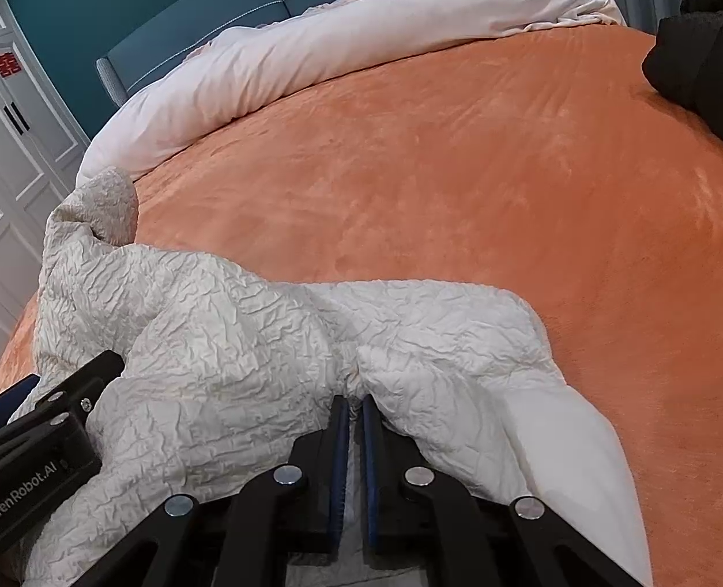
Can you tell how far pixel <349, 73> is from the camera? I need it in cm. 66.2 centimeters
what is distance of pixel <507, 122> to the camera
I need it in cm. 25.8 centimeters
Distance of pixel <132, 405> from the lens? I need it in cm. 8.6 centimeters
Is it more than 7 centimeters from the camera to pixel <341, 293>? yes
